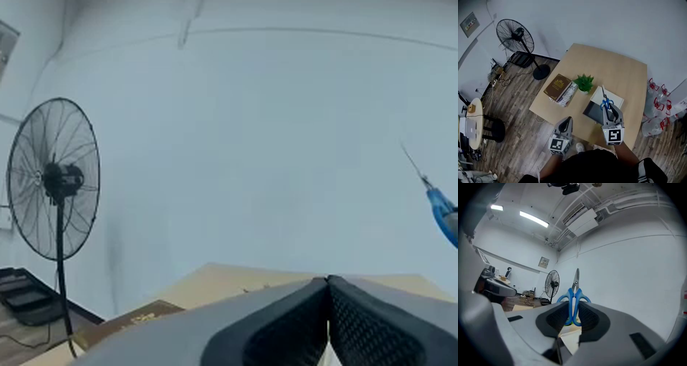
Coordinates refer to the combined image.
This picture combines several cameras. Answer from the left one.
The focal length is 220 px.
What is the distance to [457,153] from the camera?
0.750 meters

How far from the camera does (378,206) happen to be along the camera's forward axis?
2.999 ft

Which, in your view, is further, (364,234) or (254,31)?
(254,31)

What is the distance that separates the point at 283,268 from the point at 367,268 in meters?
0.425

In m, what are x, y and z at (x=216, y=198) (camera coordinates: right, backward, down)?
(-0.067, -1.233, 0.086)

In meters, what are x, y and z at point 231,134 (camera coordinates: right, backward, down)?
(0.005, -1.230, -0.263)

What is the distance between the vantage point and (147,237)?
1.383 m

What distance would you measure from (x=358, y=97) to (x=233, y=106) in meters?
0.699

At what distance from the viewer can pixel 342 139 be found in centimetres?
100.3

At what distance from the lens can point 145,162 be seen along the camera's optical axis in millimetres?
1424

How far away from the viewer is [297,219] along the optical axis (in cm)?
106.5

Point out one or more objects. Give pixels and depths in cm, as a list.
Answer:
- scissors (436, 209): 15.9 cm

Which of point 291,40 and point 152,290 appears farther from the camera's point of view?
point 152,290

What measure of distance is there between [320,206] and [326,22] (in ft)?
3.713

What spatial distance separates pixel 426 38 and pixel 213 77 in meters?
1.379

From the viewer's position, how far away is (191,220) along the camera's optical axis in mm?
1279

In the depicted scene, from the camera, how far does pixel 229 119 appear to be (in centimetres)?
124.1
